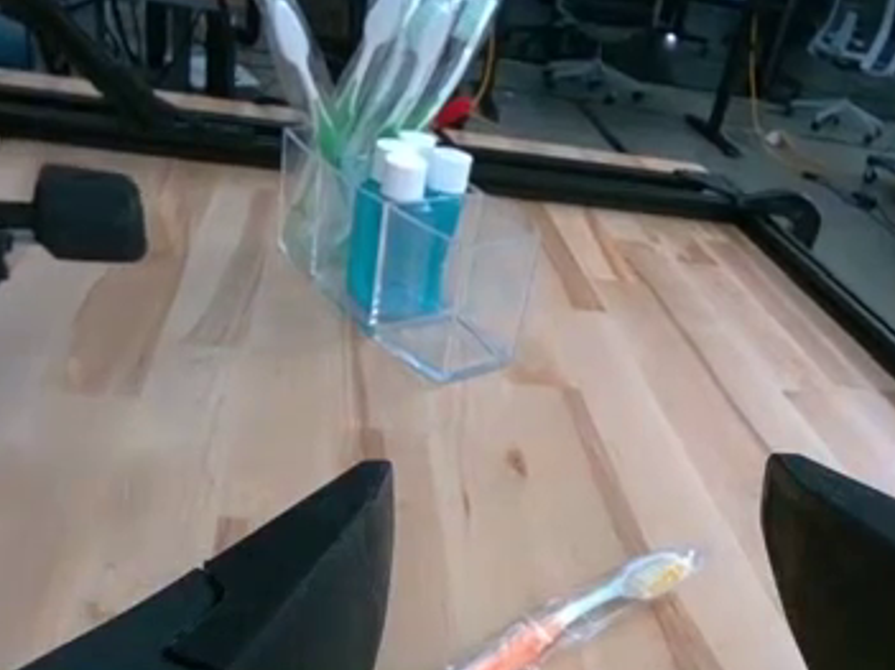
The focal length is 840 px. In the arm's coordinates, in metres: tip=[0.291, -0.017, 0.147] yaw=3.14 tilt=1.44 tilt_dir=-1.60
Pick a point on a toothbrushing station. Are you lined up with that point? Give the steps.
Toothbrushing station: at (399, 243)
Going straight down, the gripper lands: below the picture
Error right in the picture ≈ -0.059 m
Error up in the picture ≈ 0.341 m
Picture right, in the arm's axes = (cos(yaw), sin(yaw)) = (cos(3.14), sin(3.14)) = (-1.000, 0.002)
Picture up, in the arm's axes = (-sin(yaw), cos(yaw)) = (-0.002, -1.000)
Move = error right · picture right + error up · picture up = -0.059 · (-1.000, 0.002) + 0.341 · (-0.002, -1.000) = (0.058, -0.341) m
Goal = tip + move = (0.291, -0.017) + (0.058, -0.341) = (0.349, -0.358) m
Length of the move = √(0.058² + (-0.341)²) = 0.346 m
Lined up (within 0.02 m)? 0.346 ≥ 0.02, so no
